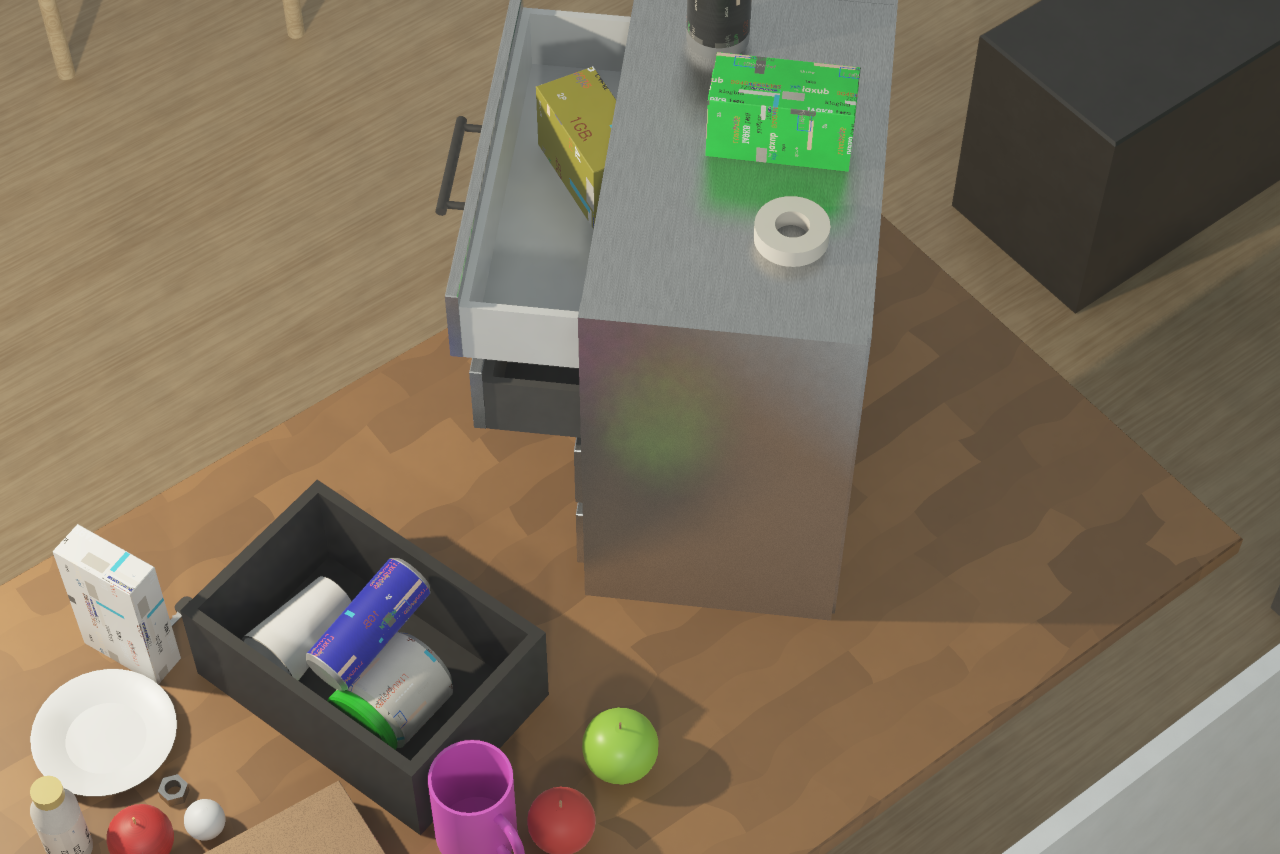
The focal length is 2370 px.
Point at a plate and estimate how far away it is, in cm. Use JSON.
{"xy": [103, 732], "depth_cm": 237.8}
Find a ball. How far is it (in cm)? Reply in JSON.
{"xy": [204, 819], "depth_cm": 228.3}
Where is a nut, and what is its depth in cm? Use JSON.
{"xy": [170, 784], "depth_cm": 234.1}
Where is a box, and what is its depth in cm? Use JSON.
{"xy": [117, 603], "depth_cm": 231.2}
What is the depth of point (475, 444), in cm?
259.9
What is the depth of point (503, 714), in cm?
233.4
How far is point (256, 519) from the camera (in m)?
2.538
